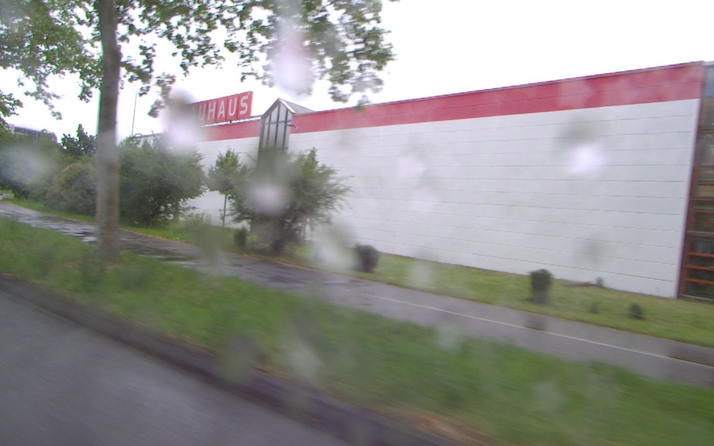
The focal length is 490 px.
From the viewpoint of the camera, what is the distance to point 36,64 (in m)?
19.5

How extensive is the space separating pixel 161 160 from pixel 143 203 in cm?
222

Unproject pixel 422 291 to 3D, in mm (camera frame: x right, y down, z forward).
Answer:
(1710, 1705, 12634)

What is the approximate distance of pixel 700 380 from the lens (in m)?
5.72

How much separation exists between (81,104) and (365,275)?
16.3m

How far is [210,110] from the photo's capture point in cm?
4785

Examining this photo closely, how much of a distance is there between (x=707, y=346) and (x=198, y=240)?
57.0 feet

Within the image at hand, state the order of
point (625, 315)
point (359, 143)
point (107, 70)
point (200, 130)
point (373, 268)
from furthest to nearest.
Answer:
point (200, 130)
point (359, 143)
point (373, 268)
point (625, 315)
point (107, 70)

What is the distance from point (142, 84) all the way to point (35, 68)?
8259 millimetres

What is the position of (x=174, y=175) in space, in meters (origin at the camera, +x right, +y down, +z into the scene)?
(-8.13, -2.00, 22.67)

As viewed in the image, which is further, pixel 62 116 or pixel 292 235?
pixel 62 116

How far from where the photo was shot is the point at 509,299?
497 inches

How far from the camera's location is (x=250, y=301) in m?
8.52

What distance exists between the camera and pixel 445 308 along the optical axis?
33.9 ft

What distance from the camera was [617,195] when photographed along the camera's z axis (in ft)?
65.8

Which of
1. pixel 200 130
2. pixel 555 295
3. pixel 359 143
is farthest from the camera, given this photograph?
pixel 200 130

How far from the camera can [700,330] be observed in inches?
419

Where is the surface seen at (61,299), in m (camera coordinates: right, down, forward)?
(-4.15, 1.05, 7.21)

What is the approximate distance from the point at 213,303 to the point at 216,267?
19.4 ft

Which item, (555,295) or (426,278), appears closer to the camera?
(555,295)

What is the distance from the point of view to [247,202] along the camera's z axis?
19.1m

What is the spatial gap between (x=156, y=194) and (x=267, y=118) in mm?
18484

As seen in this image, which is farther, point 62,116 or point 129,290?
point 62,116
